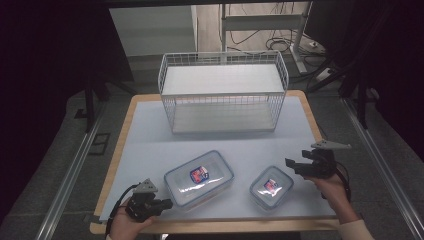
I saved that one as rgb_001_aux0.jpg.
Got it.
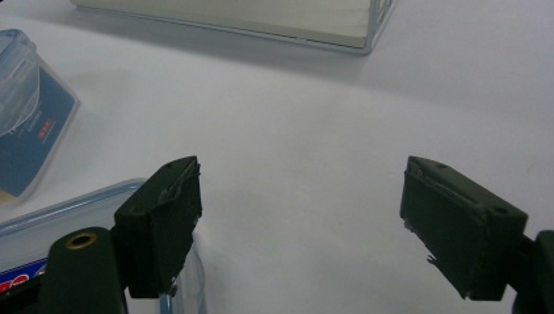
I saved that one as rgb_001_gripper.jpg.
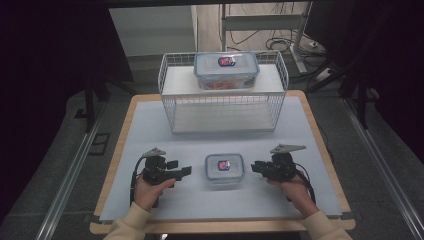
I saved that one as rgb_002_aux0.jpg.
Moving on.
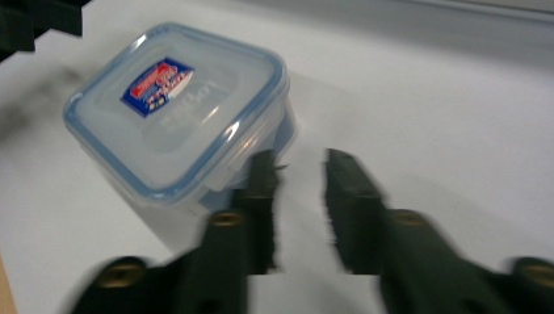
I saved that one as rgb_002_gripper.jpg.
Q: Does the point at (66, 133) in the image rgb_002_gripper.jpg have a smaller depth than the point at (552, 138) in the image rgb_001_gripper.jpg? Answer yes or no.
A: no
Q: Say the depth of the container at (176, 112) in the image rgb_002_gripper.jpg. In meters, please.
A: 0.136 metres
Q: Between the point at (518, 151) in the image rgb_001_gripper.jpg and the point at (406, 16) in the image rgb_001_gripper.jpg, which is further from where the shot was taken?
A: the point at (406, 16) in the image rgb_001_gripper.jpg
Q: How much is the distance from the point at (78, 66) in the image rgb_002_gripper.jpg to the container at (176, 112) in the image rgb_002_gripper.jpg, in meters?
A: 0.249 metres
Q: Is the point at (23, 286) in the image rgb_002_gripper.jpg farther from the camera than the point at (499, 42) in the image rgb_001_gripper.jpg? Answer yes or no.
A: no
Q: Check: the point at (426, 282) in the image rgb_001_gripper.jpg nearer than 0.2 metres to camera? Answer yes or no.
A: yes
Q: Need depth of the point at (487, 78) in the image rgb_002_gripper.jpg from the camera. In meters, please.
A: 0.158 metres
